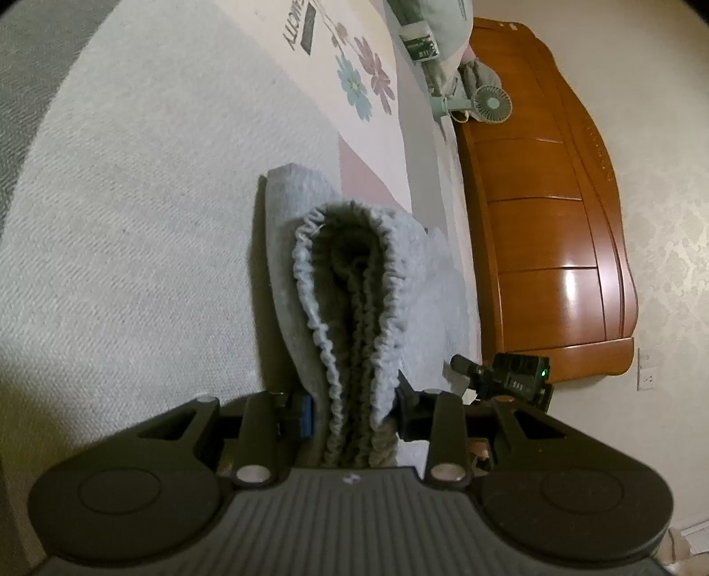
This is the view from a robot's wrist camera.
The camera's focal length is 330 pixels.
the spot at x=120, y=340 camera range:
2.8 inches.
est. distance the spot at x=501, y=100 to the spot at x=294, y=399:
33.2 inches.
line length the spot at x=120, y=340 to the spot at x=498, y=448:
4.1 inches.
